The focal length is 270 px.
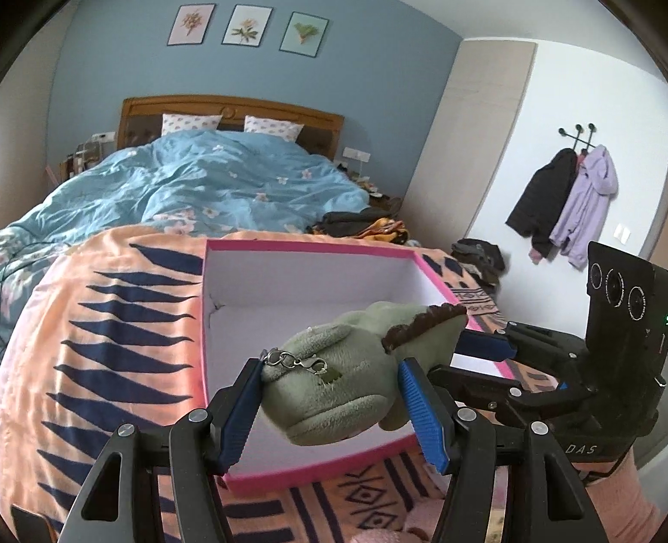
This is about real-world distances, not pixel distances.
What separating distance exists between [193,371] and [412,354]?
8.91 inches

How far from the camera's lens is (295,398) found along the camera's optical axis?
0.297ft

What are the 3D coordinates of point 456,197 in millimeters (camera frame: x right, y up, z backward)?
(962, 600, -1880)

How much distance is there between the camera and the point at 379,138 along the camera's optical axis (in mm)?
2063

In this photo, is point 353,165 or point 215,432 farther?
point 353,165

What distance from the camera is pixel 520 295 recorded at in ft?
4.477

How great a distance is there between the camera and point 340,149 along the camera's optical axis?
2.051 metres

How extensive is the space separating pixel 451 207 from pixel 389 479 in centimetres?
207.1

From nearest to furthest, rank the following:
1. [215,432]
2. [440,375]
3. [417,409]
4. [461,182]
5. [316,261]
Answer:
[215,432], [417,409], [440,375], [316,261], [461,182]

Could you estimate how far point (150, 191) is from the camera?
77.3 centimetres

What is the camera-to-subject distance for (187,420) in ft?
0.209

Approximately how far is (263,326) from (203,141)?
1.467 meters

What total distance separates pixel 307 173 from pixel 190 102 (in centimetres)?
107.5

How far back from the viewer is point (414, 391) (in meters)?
0.089

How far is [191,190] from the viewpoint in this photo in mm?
775

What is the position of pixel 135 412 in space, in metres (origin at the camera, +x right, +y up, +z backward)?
(-0.196, -0.132, -0.178)

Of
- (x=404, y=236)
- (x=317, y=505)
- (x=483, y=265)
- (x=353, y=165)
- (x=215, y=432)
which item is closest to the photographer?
(x=215, y=432)

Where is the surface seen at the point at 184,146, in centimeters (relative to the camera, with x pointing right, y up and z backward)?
(-87.1, 75.6, -125.3)

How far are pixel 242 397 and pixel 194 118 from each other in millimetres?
1941

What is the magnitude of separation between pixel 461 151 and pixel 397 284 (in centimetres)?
194.5

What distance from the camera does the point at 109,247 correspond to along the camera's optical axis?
36.2cm

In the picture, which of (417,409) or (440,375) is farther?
(440,375)

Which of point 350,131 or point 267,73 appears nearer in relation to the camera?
point 267,73
